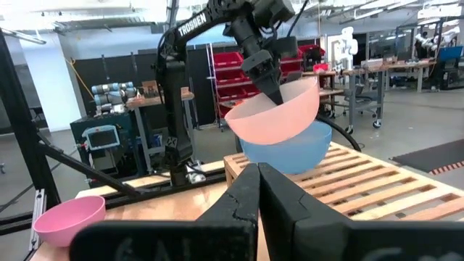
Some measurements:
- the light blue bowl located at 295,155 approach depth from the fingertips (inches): 9.6
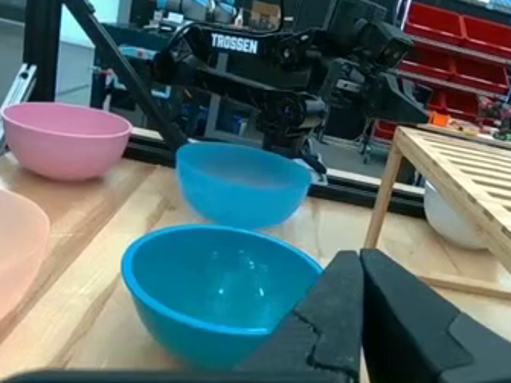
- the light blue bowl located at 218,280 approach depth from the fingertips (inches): 10.6
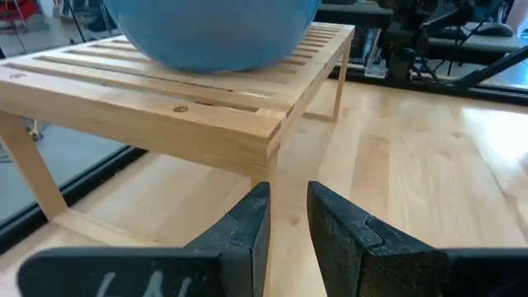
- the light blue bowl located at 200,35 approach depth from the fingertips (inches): 3.6
